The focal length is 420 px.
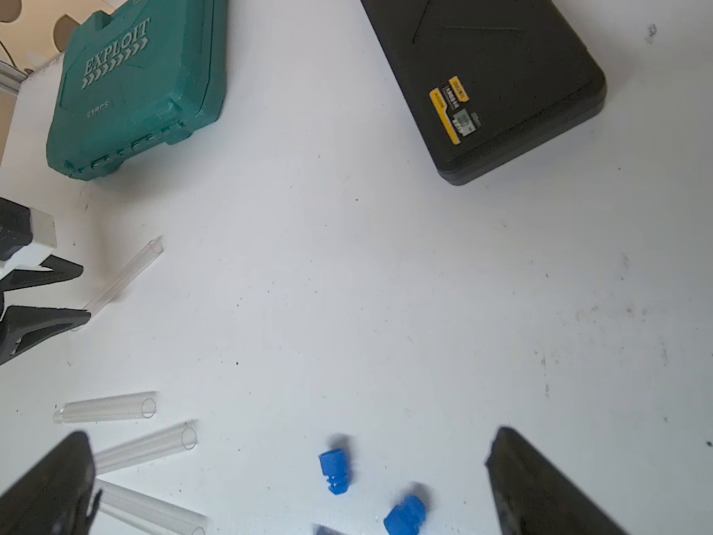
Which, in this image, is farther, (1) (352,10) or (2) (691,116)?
(1) (352,10)

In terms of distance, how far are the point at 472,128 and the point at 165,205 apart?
0.969 feet

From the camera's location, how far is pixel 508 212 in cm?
25.8

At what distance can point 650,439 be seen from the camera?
22.1 cm

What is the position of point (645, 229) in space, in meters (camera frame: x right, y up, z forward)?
(0.136, 0.019, 0.232)

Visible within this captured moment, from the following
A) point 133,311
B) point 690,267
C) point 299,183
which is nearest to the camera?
point 690,267

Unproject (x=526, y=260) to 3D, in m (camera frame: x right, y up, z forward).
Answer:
(0.089, 0.005, 0.251)

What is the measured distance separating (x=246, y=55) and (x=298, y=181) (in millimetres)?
152

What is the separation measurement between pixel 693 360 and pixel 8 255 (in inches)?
16.55

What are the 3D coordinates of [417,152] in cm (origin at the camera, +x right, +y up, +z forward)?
(3.9, 7.3, 28.8)

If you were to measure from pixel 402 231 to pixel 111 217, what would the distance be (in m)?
0.339

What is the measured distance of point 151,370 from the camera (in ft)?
1.186

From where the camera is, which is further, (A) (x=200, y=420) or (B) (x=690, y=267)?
(A) (x=200, y=420)

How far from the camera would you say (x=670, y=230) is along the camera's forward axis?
0.746 feet

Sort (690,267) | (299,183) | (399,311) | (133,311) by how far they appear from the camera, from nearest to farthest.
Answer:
(690,267), (399,311), (299,183), (133,311)

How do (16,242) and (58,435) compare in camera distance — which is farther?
(58,435)

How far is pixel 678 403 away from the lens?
0.218 meters

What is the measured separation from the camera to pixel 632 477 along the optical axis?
221 mm

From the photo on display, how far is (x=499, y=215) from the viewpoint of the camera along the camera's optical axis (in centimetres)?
26.0

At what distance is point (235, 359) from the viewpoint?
1.063 ft

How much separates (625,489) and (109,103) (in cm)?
47.1

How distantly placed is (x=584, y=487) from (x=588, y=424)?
0.026 m

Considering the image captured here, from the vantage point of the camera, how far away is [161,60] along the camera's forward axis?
35.2 cm
